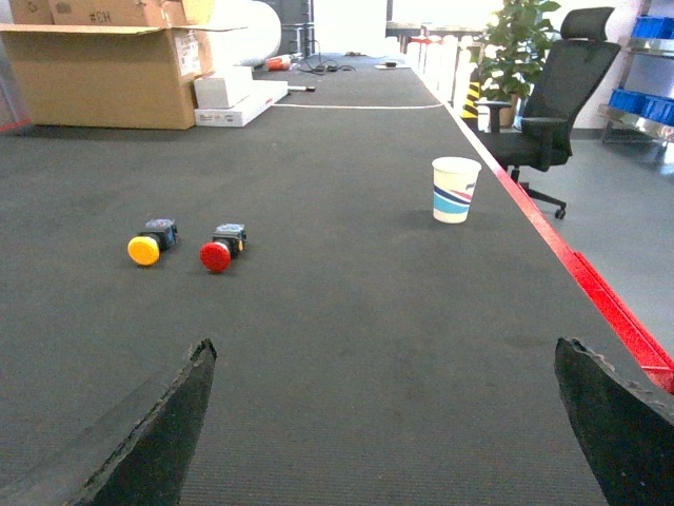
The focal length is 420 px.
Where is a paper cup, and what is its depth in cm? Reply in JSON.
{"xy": [455, 190], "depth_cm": 65.6}
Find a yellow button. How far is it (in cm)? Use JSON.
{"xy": [144, 250], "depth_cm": 54.3}
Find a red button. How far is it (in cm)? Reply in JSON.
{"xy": [217, 255], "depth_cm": 52.7}
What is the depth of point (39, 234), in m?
0.641
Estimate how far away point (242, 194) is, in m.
0.783
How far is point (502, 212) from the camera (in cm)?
72.5
